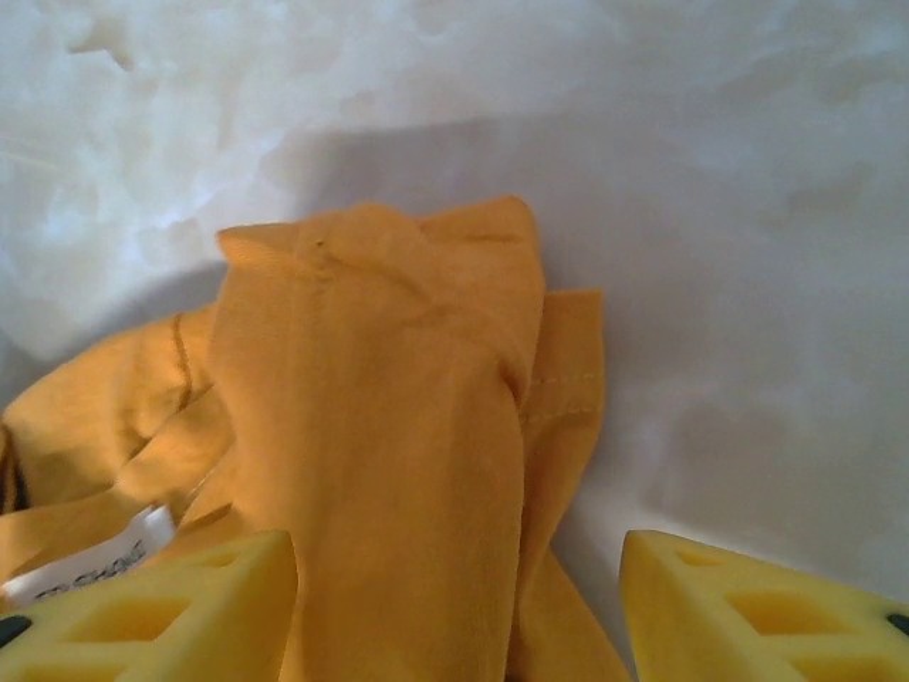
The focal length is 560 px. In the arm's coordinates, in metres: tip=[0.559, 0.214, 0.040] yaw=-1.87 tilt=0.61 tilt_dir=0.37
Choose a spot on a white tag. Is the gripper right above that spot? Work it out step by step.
White tag: pixel (85, 561)
Where the gripper would land: (458, 558)
Gap right in the image ≈ -0.088 m
Gap up in the image ≈ -0.011 m
Image right, in the arm's axes = (cos(yaw), sin(yaw)) = (cos(-1.87), sin(-1.87)) = (-0.295, -0.956)
Image up, in the arm's axes = (-sin(yaw), cos(yaw)) = (0.956, -0.295)
Move = gap right × image right + gap up × image up = -0.088 × (-0.295, -0.956) + (-0.011) × (0.956, -0.295) = (0.015, 0.087) m
Goal = tip + move = (0.559, 0.214) + (0.015, 0.087) = (0.574, 0.301) m
Length of the move = √(0.015² + 0.087²) = 0.088 m
Lined up (within 0.02 m)? 0.088 ≥ 0.02, so no
